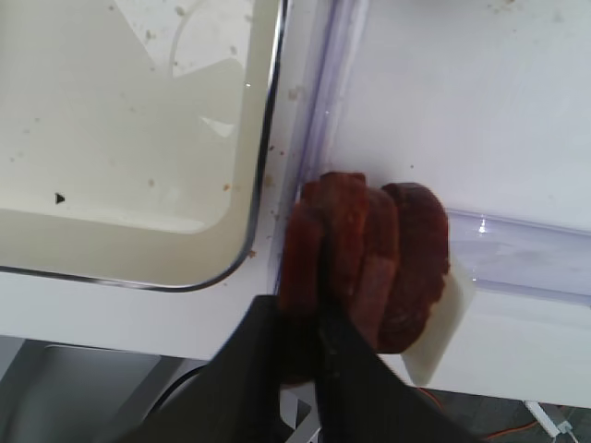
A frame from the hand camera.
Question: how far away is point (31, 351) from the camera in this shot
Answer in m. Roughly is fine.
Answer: 0.41 meters.

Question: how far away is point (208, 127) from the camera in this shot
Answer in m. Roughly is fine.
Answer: 0.16 meters.

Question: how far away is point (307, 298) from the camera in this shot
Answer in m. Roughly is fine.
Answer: 0.11 meters.

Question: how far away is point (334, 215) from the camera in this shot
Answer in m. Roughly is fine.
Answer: 0.13 meters.

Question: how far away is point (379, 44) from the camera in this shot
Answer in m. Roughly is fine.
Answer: 0.15 meters.

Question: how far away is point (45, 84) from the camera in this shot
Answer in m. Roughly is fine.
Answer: 0.15 meters.

